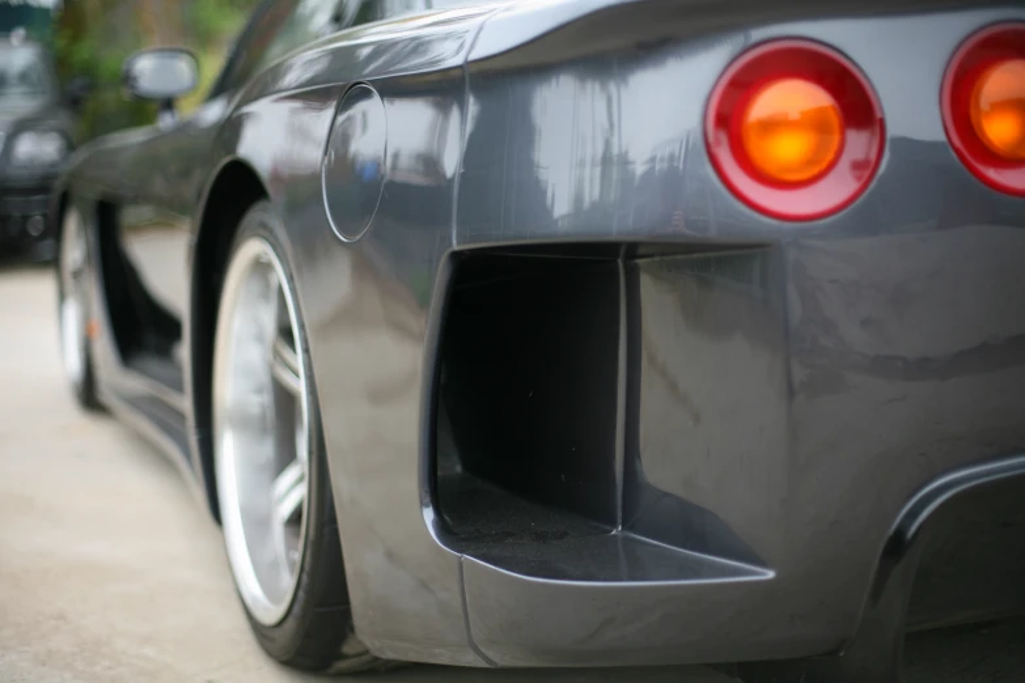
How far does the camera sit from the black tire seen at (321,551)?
2.28 meters
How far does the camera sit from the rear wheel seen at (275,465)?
2.71 meters
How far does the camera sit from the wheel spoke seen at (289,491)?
2.64 meters
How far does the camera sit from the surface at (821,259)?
1.87 meters
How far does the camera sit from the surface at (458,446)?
2.23 meters
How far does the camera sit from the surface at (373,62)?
2.16 meters
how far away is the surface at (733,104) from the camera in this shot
1.89 meters
